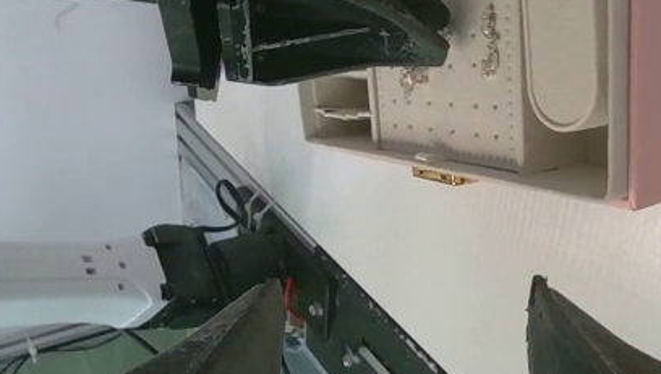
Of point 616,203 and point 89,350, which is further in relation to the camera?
point 89,350

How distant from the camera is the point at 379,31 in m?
0.269

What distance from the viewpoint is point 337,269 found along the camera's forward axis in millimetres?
598

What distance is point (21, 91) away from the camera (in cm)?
81.1

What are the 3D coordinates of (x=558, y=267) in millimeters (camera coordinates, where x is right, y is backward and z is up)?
(122, -362, -43)

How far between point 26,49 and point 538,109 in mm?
693

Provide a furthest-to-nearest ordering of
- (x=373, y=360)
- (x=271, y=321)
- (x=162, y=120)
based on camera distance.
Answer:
(x=162, y=120), (x=373, y=360), (x=271, y=321)

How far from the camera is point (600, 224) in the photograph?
0.330m

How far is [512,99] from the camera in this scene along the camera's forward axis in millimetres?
261

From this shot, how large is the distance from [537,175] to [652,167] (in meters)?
0.050

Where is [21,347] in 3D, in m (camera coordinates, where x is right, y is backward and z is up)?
(-0.380, -0.906, -0.201)

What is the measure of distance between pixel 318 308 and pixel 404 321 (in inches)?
4.86

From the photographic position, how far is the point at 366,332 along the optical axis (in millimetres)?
569

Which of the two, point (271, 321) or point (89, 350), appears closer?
point (271, 321)

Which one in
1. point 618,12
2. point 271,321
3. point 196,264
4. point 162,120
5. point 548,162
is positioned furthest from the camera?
point 162,120

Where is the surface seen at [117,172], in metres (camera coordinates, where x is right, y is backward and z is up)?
(-0.262, -0.909, 0.017)

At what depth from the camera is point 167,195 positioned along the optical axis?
3.149 ft

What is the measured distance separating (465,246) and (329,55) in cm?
19.9

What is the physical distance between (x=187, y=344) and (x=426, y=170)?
224mm

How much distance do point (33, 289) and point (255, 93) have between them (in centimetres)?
27.3

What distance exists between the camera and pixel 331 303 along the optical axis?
60.9cm

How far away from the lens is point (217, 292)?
0.619m

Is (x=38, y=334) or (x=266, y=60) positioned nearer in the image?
(x=266, y=60)
